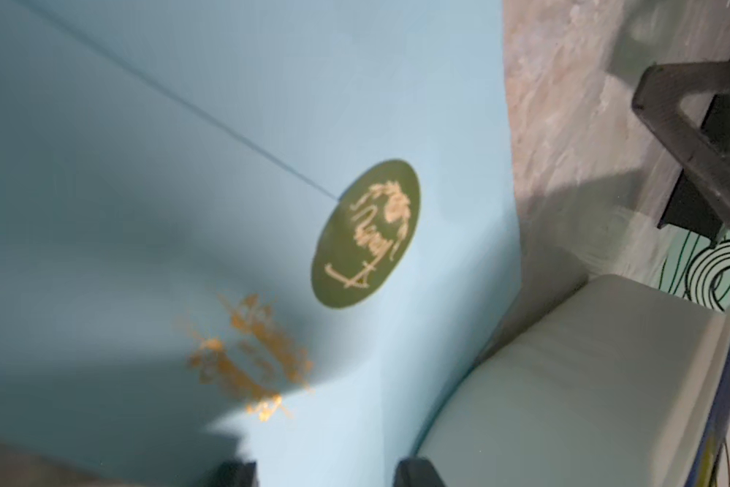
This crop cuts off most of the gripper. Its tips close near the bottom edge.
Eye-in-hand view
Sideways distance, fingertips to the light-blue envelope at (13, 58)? 29 millimetres left
